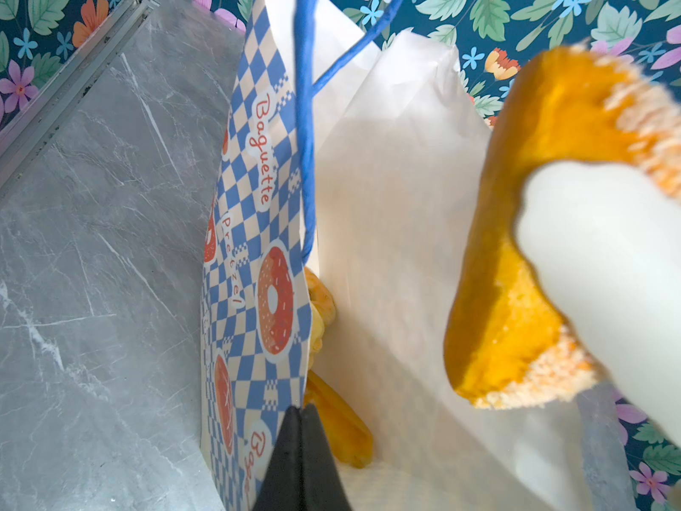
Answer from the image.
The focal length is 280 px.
Up or down from the gripper's aim in the wrist cam: how far to the smooth yellow-orange bread located at (x=585, y=110) in mm? Answer: Up: 87 millimetres
In the left-right direction, how far is the smooth yellow-orange bread located at (x=585, y=110) from the fingers in mm? Answer: Right: 68 millimetres
How far ahead of your fingertips is the smooth yellow-orange bread located at (x=585, y=110), counting only the way the gripper faces in mm? Answer: 13 millimetres
